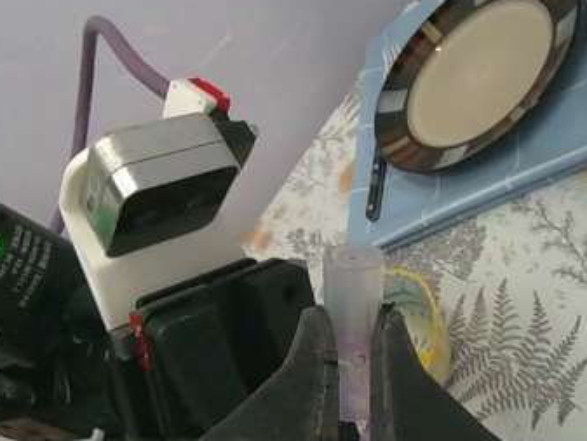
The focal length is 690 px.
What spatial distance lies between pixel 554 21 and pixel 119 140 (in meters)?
0.451

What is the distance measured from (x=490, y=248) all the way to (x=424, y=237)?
7.6 centimetres

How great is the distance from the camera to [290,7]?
786mm

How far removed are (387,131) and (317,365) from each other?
0.560 meters

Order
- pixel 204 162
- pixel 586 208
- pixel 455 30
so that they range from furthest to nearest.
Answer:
1. pixel 455 30
2. pixel 586 208
3. pixel 204 162

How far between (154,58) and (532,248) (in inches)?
18.40

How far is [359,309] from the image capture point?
13.5cm

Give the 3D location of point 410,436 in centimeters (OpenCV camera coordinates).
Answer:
(1.4, 2.6, 8.0)

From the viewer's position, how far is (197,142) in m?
0.220

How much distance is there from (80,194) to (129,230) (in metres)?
0.022

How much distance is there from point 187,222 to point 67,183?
4.0 centimetres

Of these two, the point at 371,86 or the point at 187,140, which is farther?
the point at 371,86

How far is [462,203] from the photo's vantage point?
0.531 meters

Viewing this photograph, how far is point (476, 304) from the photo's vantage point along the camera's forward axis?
49.3 centimetres

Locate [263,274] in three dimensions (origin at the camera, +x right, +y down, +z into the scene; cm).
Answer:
(-1.0, 1.9, 24.7)

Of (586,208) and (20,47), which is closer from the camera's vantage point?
(586,208)

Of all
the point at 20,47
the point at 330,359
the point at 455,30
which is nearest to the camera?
the point at 330,359

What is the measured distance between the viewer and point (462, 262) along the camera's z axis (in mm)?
525

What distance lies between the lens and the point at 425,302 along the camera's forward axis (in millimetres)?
483

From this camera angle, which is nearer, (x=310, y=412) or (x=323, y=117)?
(x=310, y=412)

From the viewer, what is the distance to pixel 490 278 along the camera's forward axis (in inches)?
19.45

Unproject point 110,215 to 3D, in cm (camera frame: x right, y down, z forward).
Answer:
(-5.5, -0.1, 21.4)

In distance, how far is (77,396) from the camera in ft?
1.091
